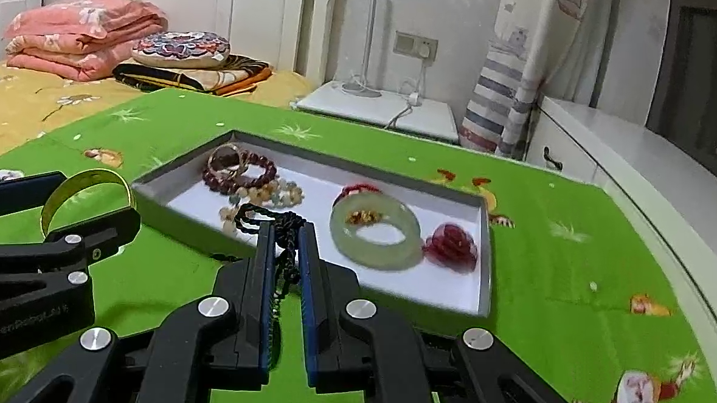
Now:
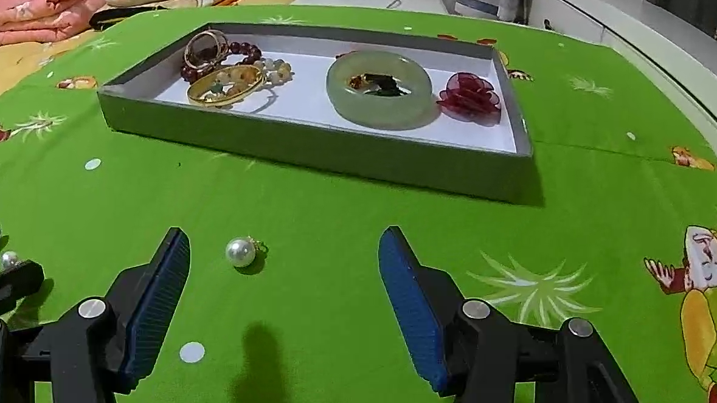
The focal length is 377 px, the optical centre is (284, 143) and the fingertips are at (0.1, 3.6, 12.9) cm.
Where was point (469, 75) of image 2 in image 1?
[455, 226]
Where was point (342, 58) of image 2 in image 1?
[348, 195]
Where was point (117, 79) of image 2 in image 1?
[146, 177]
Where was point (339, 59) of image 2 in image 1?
[345, 194]
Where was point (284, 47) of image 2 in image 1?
[298, 167]
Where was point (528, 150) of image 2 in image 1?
[488, 310]
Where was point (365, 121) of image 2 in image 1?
[357, 258]
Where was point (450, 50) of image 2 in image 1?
[444, 195]
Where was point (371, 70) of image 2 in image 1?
[371, 209]
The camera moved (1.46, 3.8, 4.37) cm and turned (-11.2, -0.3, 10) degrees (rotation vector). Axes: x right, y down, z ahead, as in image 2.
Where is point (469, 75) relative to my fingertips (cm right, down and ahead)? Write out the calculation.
Same point in image 1: (455, 226)
Lens distortion: too large to triangulate
Depth by eye ≈ 25.3 cm
Right of the camera ≈ 13.8 cm
Down from the camera ≈ -5.1 cm
From the fingertips = (right, down, depth) - fingertips = (13.8, -5.1, 25.3) - (0.1, 3.6, 12.9) = (13.7, -8.7, 12.4) cm
Between the fingers? no
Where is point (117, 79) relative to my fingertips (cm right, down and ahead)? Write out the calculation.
Same point in image 1: (146, 177)
Lens distortion: too large to triangulate
Depth by eye ≈ 27.5 cm
Right of the camera ≈ -13.3 cm
Down from the camera ≈ -5.0 cm
From the fingertips = (right, down, depth) - fingertips = (-13.3, -5.0, 27.5) - (0.1, 3.6, 12.9) = (-13.4, -8.6, 14.6) cm
Between the fingers? no
